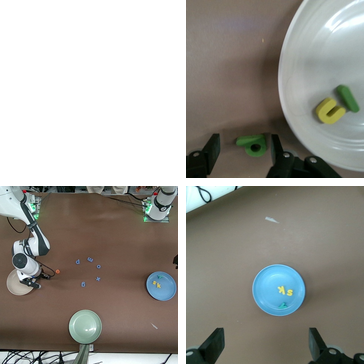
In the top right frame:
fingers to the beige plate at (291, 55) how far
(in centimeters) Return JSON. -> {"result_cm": 10.6}
